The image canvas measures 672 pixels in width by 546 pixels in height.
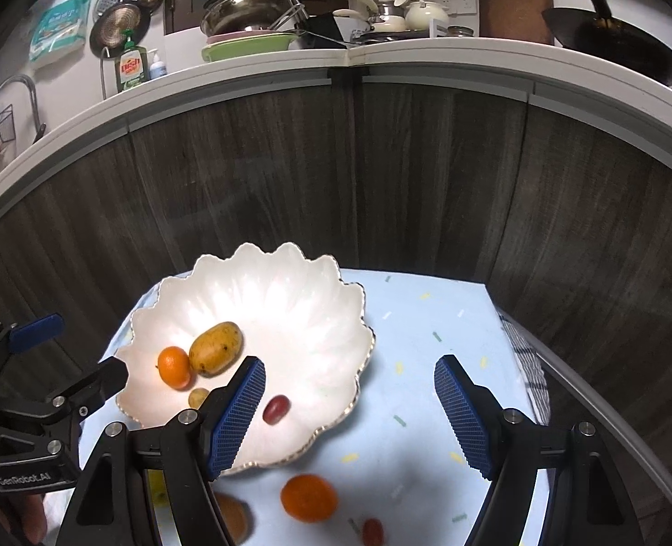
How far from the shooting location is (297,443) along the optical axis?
0.185 m

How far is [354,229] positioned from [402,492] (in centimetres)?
61.1

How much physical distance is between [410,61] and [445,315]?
1.224ft

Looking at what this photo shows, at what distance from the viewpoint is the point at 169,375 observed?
0.804ft

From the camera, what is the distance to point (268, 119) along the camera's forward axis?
460mm

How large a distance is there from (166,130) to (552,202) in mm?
580

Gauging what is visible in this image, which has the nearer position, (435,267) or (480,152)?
(480,152)

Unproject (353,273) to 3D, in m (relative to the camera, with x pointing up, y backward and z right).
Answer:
(-0.001, -0.413, 0.025)

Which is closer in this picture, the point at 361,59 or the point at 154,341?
the point at 154,341

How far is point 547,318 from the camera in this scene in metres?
0.306

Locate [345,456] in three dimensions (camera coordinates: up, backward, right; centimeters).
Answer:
(-16.4, -21.4, 0.7)

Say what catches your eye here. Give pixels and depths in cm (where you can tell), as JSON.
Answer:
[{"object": "light blue tablecloth", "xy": [436, 315], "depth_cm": 33.4}, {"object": "small red fruit", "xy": [372, 533]}, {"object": "checked cloth", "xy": [533, 380], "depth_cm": 24.4}]

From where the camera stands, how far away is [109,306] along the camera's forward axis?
461 millimetres

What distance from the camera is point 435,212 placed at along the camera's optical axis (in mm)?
446

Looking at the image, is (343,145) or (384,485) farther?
(343,145)

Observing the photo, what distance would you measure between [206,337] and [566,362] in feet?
1.556

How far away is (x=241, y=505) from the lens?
17.7 cm

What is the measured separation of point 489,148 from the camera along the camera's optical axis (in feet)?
0.997
